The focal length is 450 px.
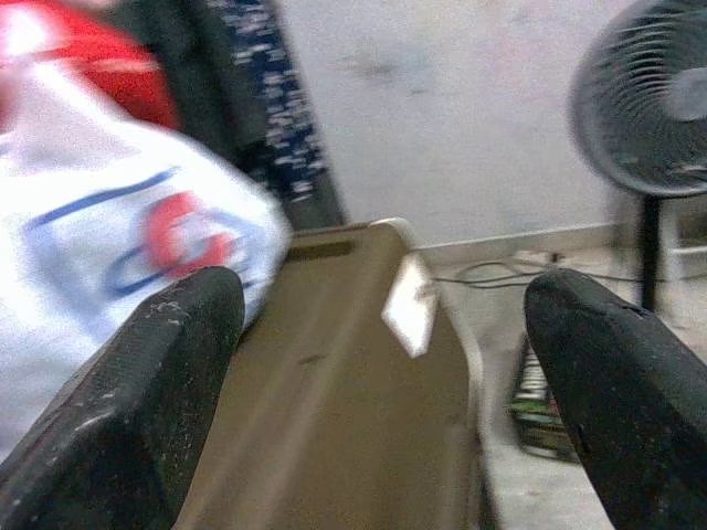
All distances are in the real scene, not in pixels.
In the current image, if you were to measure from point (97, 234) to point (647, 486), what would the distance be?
28.5cm

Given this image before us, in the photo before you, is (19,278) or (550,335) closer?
(550,335)

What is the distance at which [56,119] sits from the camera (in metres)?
0.263

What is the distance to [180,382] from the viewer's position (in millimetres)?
68

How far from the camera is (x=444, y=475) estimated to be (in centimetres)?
34.2

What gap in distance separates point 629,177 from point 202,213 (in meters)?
0.562

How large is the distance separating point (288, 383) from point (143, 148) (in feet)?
0.568

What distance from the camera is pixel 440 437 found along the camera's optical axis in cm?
35.2

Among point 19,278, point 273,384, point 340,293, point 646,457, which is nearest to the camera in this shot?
point 646,457

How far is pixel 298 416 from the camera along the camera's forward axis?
0.255 metres

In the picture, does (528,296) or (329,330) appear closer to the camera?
(528,296)

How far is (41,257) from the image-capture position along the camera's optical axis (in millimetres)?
252

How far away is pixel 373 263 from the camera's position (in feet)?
1.227

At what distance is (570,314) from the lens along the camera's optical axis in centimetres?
8.2

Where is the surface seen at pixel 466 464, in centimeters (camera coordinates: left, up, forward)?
(-9.3, -16.7, 37.7)

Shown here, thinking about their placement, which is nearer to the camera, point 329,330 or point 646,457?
point 646,457

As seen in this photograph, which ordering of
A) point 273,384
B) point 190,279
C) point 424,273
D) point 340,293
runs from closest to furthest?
1. point 190,279
2. point 273,384
3. point 340,293
4. point 424,273

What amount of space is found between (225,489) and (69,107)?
0.231 m

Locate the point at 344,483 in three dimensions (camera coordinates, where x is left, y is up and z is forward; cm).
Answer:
(0.7, -11.9, 24.6)

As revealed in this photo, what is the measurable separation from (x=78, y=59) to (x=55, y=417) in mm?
413

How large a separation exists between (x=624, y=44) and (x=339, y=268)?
18.39 inches

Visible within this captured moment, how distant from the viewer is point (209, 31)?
2.836 feet

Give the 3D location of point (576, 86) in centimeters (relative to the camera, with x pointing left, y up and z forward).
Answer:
(-29.2, 23.8, 59.2)
